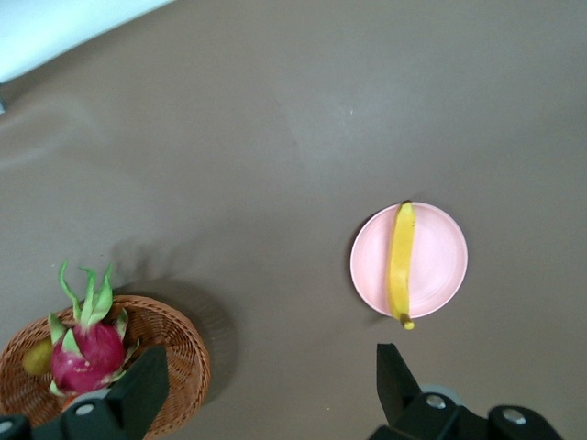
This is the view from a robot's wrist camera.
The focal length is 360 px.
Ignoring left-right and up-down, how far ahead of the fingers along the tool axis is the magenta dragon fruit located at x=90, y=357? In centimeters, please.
around 31.5 cm
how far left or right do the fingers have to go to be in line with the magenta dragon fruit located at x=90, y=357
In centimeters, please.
left 27.4 cm
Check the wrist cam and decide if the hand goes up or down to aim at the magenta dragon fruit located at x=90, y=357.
down
